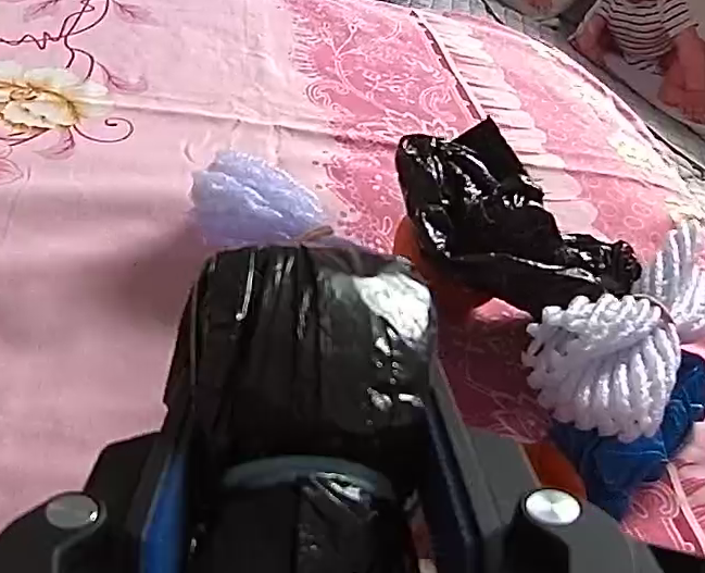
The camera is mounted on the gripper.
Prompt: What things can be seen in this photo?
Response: Shiny black plastic bundles, white and pale lilac yarn, something blue, some orange objects, a patterned pink cloth and part of a doll or baby in stripes.

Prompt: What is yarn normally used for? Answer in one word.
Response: Knitting

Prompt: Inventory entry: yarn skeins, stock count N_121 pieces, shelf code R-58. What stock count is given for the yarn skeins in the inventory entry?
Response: N_121 pieces

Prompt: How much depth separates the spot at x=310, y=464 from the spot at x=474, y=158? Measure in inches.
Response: 7.8 in.

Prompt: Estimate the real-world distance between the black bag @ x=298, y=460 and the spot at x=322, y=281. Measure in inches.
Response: Roughly 1.2 in in a straight line.

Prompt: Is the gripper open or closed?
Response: The gripper is open, with a black plastic-wrapped object between its jaws.

